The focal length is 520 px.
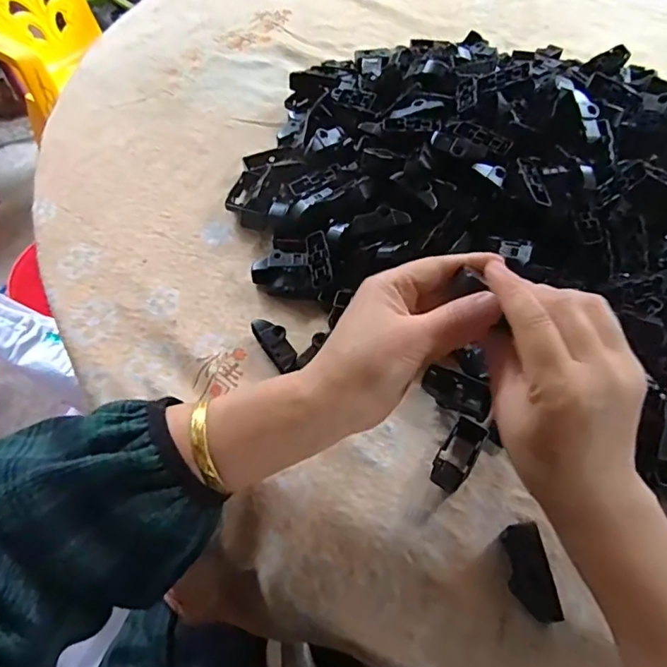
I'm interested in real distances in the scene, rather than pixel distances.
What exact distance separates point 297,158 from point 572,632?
1.290 ft

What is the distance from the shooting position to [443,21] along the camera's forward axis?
0.667 meters

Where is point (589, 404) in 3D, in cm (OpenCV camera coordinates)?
(11.0, 3.0, 22.1)

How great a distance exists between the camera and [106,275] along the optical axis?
42.6cm

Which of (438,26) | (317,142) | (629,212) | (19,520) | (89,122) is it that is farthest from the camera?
(438,26)

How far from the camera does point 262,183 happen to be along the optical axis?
44.6 cm

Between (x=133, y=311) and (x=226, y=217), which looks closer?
(x=133, y=311)

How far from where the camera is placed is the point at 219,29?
0.647 metres

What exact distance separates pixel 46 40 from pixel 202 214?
1.398 meters

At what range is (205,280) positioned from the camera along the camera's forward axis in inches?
16.69

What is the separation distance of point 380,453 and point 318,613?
9.7cm

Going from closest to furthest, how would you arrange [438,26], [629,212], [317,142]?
[629,212], [317,142], [438,26]

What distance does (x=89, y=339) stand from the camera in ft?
1.284

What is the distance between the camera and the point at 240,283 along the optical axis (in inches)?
16.63

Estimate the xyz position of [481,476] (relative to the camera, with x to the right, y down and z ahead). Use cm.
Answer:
(9.5, 9.2, 33.7)

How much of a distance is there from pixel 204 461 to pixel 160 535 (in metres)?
0.040

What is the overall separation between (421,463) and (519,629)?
10.3 centimetres

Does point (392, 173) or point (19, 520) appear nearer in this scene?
point (19, 520)

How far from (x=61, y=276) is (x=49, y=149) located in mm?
181

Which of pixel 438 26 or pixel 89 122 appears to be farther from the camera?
pixel 438 26

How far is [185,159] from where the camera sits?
50.5 centimetres

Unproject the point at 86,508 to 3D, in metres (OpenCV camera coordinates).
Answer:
(-0.120, 0.084, 0.261)

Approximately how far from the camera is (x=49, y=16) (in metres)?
1.414
